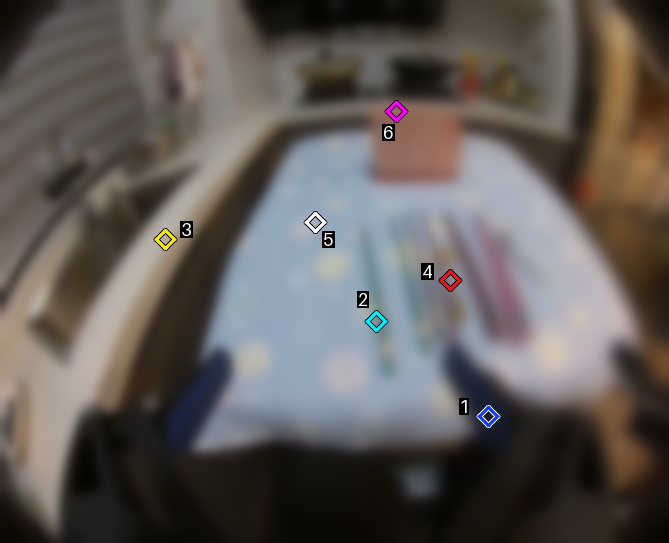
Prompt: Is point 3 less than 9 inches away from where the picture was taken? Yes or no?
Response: no

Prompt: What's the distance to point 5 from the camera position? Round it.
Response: 17 inches

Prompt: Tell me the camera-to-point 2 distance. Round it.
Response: 11 inches

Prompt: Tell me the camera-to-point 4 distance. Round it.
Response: 12 inches

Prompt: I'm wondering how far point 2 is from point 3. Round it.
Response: 13 inches

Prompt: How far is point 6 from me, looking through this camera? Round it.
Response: 17 inches

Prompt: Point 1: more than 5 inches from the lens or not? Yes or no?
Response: no

